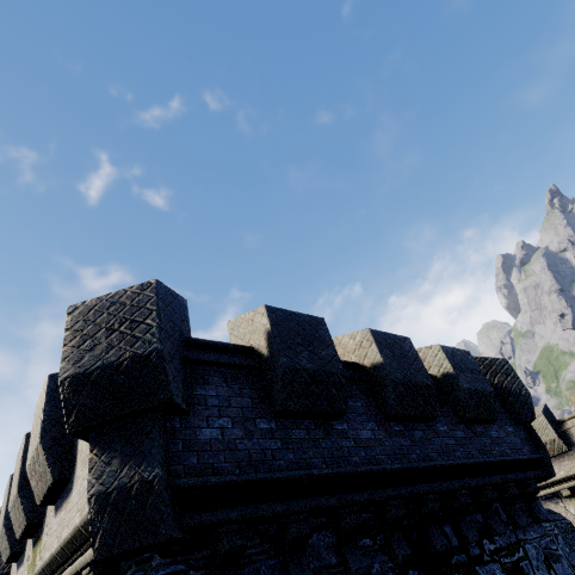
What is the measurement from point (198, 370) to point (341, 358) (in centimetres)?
378

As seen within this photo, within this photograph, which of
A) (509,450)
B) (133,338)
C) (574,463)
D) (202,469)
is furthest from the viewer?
(574,463)

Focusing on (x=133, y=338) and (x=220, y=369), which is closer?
(x=133, y=338)

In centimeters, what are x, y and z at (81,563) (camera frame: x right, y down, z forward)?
(-254, 344, 432)

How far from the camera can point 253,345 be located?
6.31 meters

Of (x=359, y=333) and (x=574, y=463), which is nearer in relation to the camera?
(x=359, y=333)

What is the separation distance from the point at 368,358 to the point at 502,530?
14.0 feet

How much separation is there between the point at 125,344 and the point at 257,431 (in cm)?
213

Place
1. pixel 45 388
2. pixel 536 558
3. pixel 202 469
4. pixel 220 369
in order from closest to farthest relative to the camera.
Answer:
1. pixel 202 469
2. pixel 220 369
3. pixel 45 388
4. pixel 536 558

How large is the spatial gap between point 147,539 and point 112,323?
258 centimetres

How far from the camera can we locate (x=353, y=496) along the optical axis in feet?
18.0

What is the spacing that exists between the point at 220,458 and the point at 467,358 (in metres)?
7.27

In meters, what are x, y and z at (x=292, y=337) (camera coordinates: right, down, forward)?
(0.08, 0.87, 6.18)

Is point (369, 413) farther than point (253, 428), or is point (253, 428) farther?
point (369, 413)

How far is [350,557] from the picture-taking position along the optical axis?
509 cm

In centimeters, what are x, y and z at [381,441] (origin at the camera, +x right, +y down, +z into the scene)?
(163, 275, 652)

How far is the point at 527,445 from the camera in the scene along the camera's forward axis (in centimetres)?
957

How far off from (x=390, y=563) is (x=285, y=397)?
3073mm

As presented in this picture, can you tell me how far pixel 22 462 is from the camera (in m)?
7.22

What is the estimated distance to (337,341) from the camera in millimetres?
8403

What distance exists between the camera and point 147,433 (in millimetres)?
4241

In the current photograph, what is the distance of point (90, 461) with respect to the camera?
4148 millimetres

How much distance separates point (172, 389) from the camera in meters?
4.42
